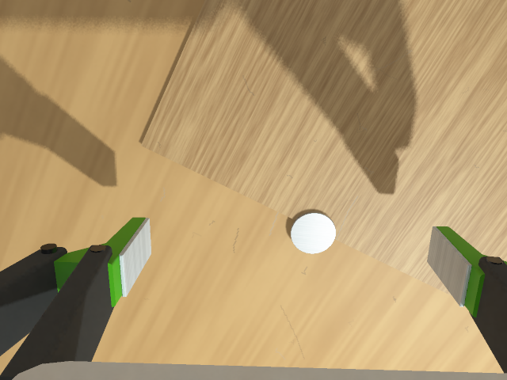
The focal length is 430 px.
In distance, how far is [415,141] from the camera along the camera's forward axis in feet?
0.59

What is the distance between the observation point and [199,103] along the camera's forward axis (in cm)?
17.8

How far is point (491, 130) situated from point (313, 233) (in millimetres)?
87

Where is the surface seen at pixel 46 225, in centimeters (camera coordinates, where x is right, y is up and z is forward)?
(-9.4, -1.6, 20.0)

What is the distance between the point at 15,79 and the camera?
0.583 ft

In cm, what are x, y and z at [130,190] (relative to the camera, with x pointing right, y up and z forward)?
(-5.4, 0.0, 19.3)

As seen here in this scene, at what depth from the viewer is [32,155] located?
0.19 m

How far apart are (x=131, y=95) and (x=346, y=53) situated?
0.09 metres

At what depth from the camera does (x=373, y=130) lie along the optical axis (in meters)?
0.18

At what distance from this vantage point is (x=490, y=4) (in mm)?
162

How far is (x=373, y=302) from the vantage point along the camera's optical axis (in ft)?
0.69

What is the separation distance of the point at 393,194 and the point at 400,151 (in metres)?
0.02

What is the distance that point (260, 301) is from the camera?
21.2 cm

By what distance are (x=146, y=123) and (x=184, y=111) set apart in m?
0.02

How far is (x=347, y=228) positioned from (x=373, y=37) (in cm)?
8.2

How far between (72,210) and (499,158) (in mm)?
188

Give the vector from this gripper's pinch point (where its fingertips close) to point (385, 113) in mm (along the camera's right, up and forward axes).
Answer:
(40, 51, 10)

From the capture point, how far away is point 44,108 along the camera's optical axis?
18.2 centimetres

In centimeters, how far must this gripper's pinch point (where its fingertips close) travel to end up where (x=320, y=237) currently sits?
3.2

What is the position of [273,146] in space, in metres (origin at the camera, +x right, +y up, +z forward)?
(0.009, 0.019, 0.183)

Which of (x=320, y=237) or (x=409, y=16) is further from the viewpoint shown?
(x=320, y=237)
